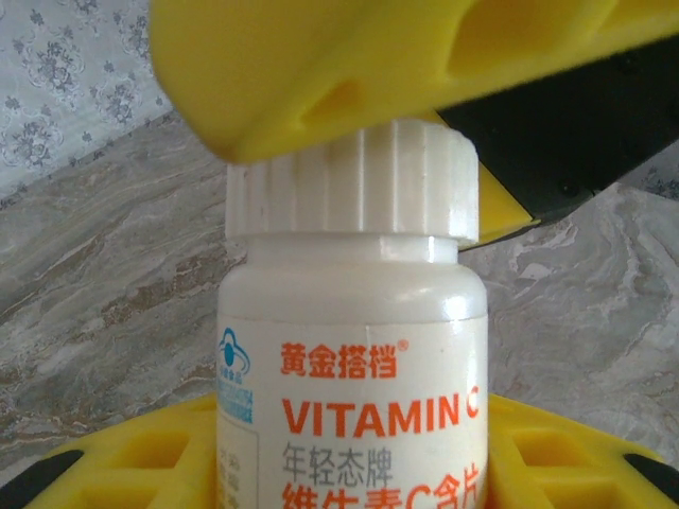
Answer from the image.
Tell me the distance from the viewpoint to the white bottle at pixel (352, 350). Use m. 0.050 m
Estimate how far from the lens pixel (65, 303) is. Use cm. 34.8 cm
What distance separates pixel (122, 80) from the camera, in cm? 51.2 cm
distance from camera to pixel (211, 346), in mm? 330 mm
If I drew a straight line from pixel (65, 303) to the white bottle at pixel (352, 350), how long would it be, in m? 0.382 m
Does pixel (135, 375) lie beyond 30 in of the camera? No
